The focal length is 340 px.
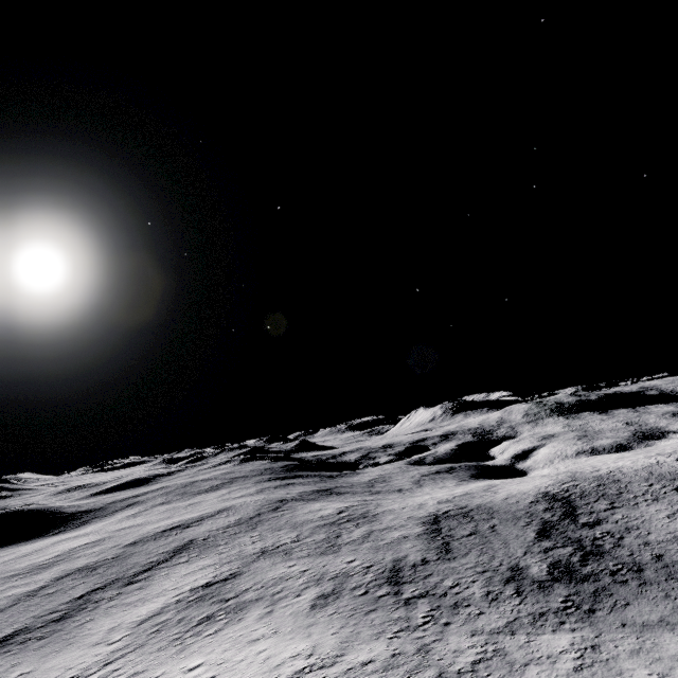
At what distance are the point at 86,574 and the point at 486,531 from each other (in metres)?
63.2

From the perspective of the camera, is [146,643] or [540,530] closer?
[146,643]

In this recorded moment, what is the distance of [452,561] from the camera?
120 ft

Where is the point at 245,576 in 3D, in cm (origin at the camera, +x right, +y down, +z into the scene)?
(-1168, 2964, 4225)

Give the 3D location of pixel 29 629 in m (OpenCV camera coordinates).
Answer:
(-37.19, 34.90, 40.69)

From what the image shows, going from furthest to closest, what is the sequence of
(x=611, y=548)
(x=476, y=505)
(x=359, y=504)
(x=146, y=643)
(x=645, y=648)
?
(x=359, y=504) > (x=476, y=505) > (x=611, y=548) > (x=146, y=643) > (x=645, y=648)

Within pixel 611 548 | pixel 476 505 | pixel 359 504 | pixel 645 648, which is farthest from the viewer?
pixel 359 504

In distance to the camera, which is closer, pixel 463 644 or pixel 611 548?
pixel 463 644

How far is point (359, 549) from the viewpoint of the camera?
4381 cm

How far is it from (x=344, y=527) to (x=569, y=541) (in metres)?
30.3

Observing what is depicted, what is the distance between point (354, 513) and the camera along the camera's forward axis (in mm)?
61094

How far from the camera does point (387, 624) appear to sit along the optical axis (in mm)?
26750

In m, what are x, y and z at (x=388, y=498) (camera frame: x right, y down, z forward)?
(11.44, 37.04, 78.75)

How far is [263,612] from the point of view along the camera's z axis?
32250mm

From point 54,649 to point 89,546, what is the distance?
4780 centimetres

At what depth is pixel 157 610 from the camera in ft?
126

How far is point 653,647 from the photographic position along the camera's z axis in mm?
21234

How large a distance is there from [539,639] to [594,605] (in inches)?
282

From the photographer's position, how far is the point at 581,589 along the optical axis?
1134 inches

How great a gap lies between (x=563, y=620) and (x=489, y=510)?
26.9 m

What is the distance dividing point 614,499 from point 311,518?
47.0 metres

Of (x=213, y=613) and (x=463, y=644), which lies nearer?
(x=463, y=644)

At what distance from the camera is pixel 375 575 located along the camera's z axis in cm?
3594
